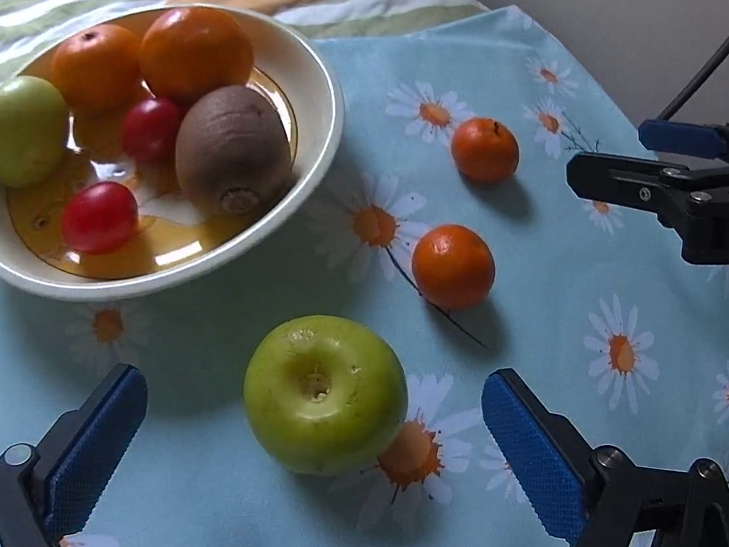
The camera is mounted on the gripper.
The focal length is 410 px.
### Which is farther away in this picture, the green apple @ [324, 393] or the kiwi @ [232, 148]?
kiwi

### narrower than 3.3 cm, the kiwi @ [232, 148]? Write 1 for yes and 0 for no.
0

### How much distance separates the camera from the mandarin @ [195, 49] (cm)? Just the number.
16.9

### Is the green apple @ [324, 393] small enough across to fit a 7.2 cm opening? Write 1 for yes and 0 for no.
1

